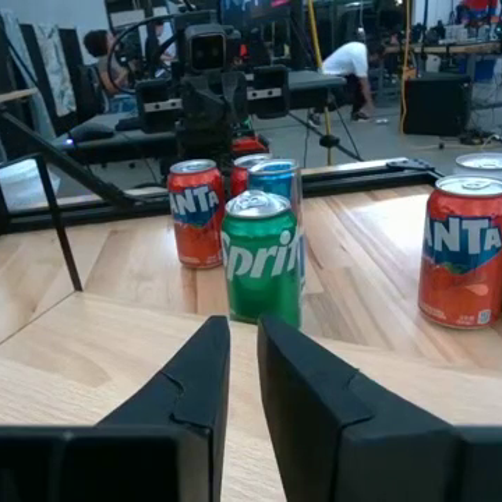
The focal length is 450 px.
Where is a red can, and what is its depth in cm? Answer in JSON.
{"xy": [473, 202], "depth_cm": 33.9}
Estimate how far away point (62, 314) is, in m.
0.400
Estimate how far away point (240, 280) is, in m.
0.360
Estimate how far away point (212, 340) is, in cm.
8.8
